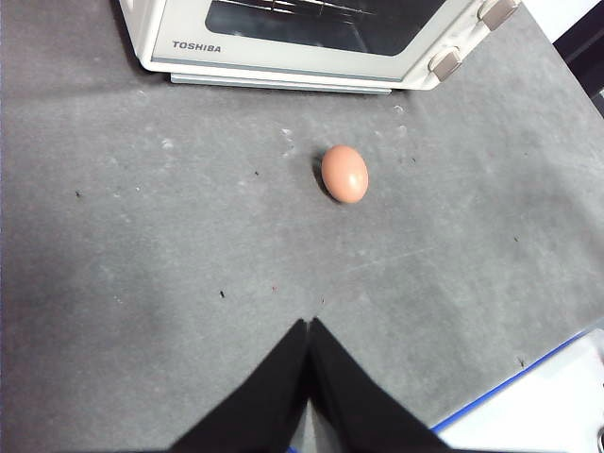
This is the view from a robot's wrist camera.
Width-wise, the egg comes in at 0.04 m.
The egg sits 0.40 m from the camera.
